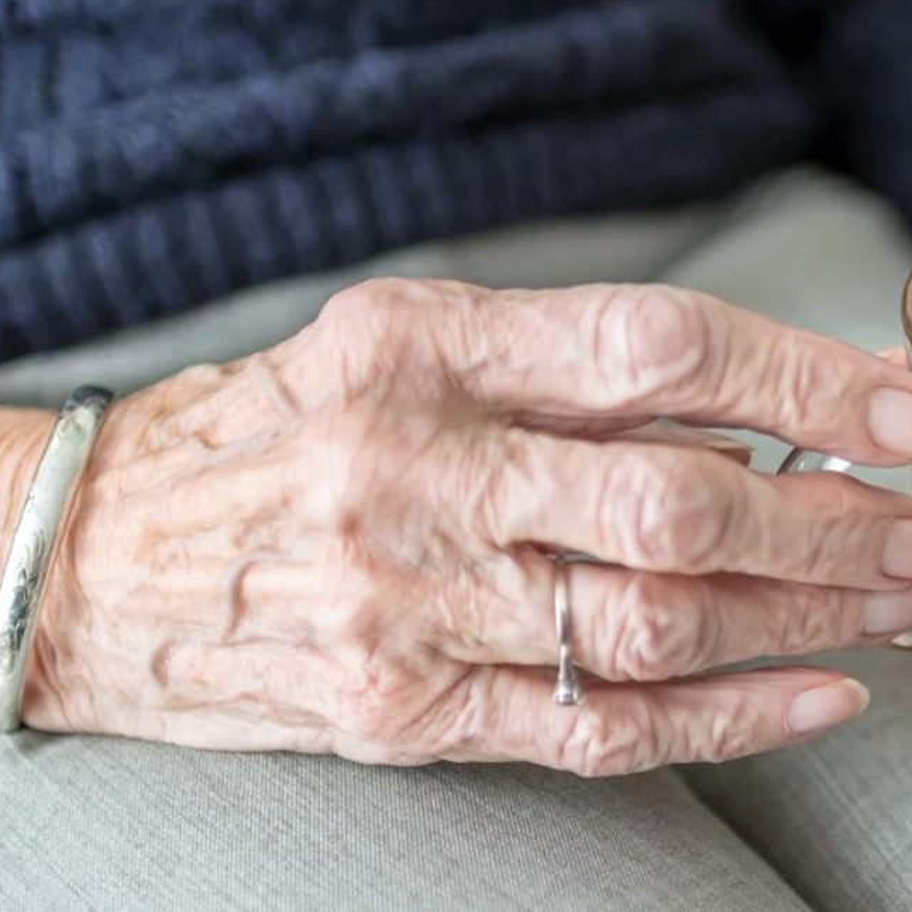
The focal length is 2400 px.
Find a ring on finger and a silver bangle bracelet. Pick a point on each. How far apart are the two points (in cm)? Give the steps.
Ring on finger: at (565, 656), depth ~ 41.7 cm
Silver bangle bracelet: at (34, 560), depth ~ 44.4 cm
Offset in the image plane ~ 10.2 cm
Depth offset = 44.4 - 41.7 = 2.7 cm
Straight-line distance = sqrt(offset in the image plane**2 + depth offset**2) = sqrt(10.2**2 + 2.7**2) = 10.6 cm
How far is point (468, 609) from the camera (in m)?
0.415
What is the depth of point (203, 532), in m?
0.437
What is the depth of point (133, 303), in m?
0.509
